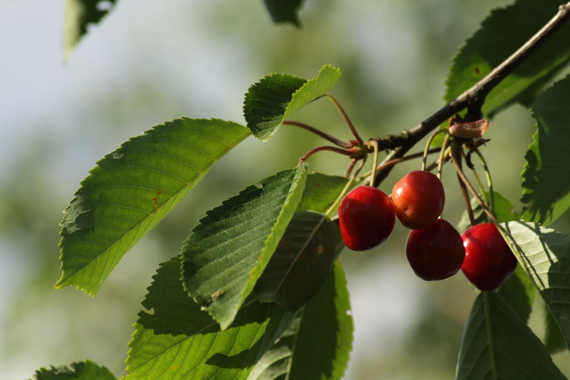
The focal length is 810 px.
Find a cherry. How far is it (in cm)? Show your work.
Position in the image: (486, 256)
Edges: (478, 224), (494, 288)
Size in the image = √((494 - 478)² + (288 - 224)²) = 66 px
True size ≈ 2.0 cm
Distance = focal length × true size / size in the image = 810 × 2.0 / 66 = 24.5 cm
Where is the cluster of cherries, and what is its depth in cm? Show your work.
Position in the image: (425, 232)
Edges: (345, 196), (513, 270)
Size in the image = √((513 - 345)² + (270 - 196)²) = 184 px
True size ≈ 5.4 cm
Distance = focal length × true size / size in the image = 810 × 5.4 / 184 = 23.8 cm
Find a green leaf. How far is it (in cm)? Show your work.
Position in the image: (136, 194)
Edges: (55, 285), (216, 119)
Size in the image = √((216 - 55)² + (285 - 119)²) = 231 px
True size ≈ 7.1 cm
Distance = focal length × true size / size in the image = 810 × 7.1 / 231 = 24.9 cm
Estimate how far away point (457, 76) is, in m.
0.314
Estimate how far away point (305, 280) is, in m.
0.240
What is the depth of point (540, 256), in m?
0.236
